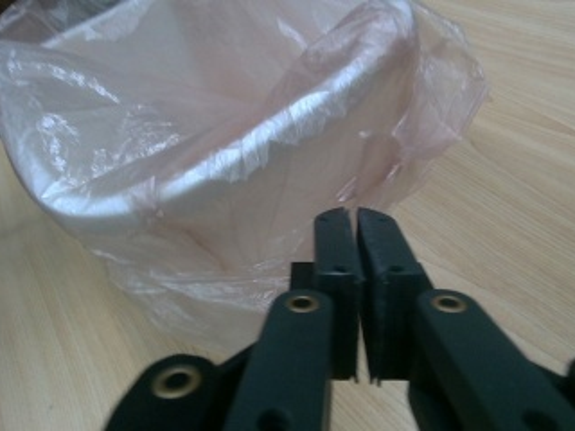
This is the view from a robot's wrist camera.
Please tell me the depth of the point at (432, 234) as seen from the camera. (Unit: inches) -> 9.6 inches
Which sits closer to the camera, the point at (29, 207) or the point at (414, 237), in this frame? -> the point at (414, 237)
Am I right that the point at (444, 336) is closer to the camera than the point at (94, 395), or not? Answer yes or no. -> yes
In terms of distance from the camera, does the point at (106, 334) exceed the point at (396, 272)? Answer yes or no. -> yes
How far is the point at (444, 336) to the point at (396, 272)? (Unit: inches) -> 0.8 inches
In three-dimensional space, how far apart are the point at (94, 395) and the point at (432, 234)? (Unit: inches) -> 9.0 inches
